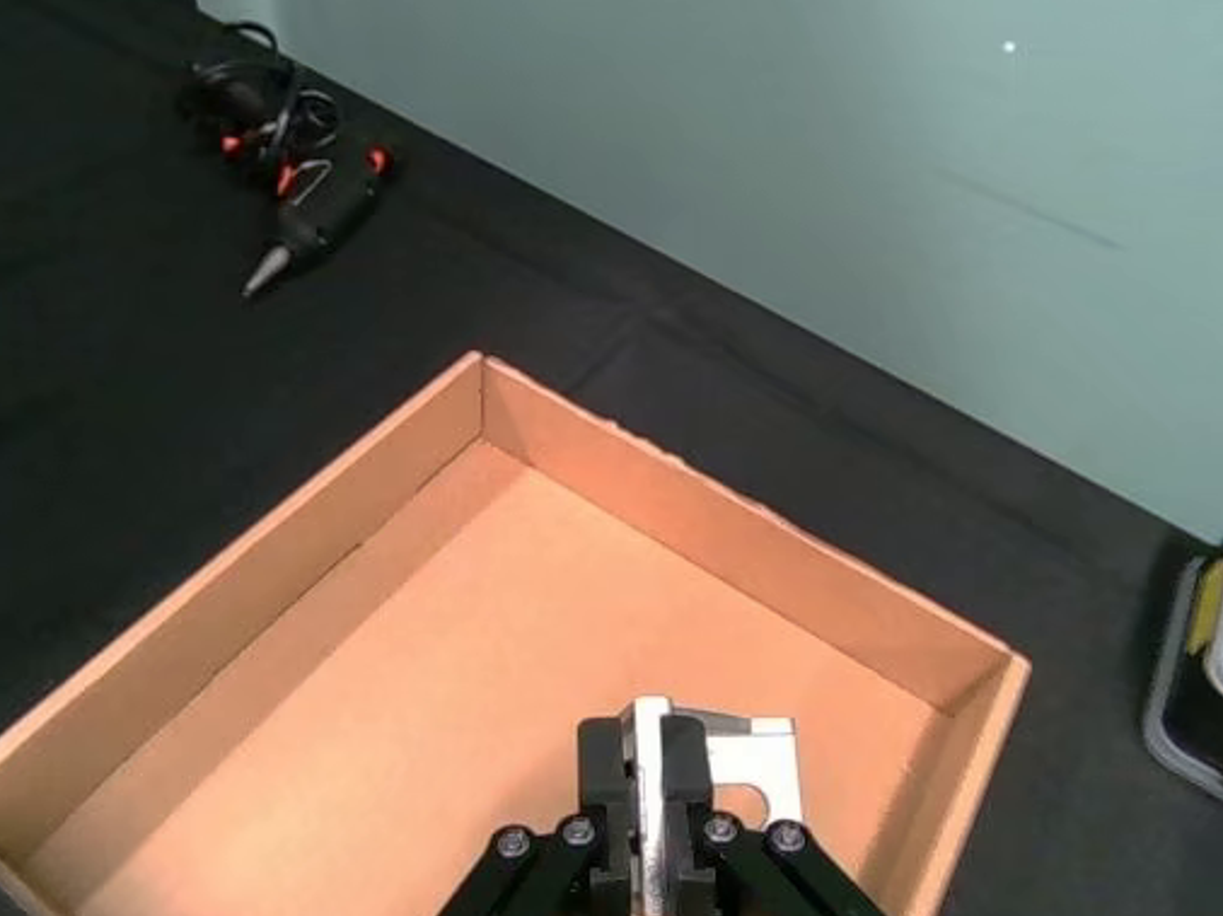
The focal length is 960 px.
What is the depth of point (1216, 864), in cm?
27.5
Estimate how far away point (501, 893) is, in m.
0.12
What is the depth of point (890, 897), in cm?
24.3
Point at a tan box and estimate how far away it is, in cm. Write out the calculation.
Position in the image: (264, 784)
Opposite edges: (38, 705), (968, 623)
Span in the image = √((968 − 38)² + (705 − 623)²) = 934 px
Real span ≈ 25.3 cm
Depth = focal length × real span ÷ span in the image = 960 × 25.3 ÷ 934 = 26.0 cm
